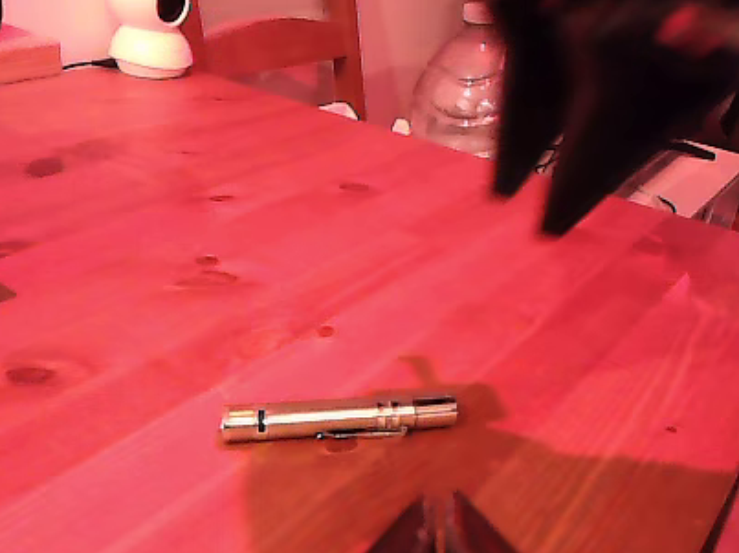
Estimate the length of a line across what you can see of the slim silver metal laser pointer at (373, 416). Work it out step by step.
Physical size: about 11.2 cm
Edge pixels: (220, 426), (459, 411)
Size in the image = sqrt((459 - 220)^2 + (426 - 411)^2) = 239 px
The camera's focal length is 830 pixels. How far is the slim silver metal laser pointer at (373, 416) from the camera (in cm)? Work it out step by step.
Distance = focal length * physical size / size in the image = 830 * 11.2 / 239 = 38.9 cm
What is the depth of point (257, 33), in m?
1.081
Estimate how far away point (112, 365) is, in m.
0.425
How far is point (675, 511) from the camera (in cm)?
37.5
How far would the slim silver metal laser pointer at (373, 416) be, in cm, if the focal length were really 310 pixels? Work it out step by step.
Distance = focal length * physical size / size in the image = 310 * 11.2 / 239 = 14.5 cm
